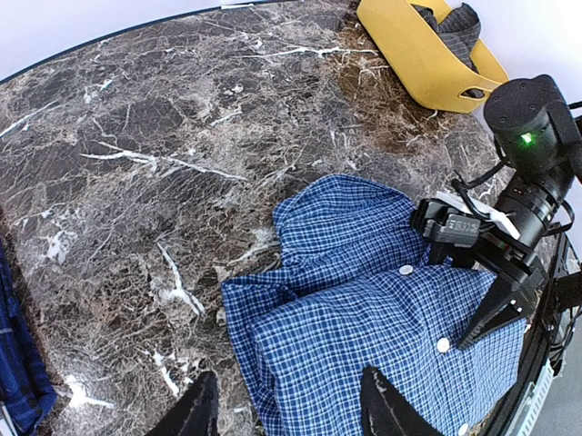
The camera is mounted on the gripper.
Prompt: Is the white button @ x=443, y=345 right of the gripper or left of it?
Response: Right for the white button @ x=443, y=345.

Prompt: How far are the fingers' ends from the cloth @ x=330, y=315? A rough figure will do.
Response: The cloth @ x=330, y=315 is 12 centimeters away.

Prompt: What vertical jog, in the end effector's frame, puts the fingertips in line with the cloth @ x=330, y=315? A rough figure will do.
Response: In gripper coordinates, the vertical correction needed to align with the cloth @ x=330, y=315 is 6 centimeters down.

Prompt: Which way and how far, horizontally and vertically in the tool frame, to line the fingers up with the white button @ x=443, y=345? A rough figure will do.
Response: Move the gripper 13 centimeters right and 10 centimeters down.

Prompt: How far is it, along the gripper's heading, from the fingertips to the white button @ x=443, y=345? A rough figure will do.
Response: About 10 centimeters along the axis.

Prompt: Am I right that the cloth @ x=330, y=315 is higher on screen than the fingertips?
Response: Yes.

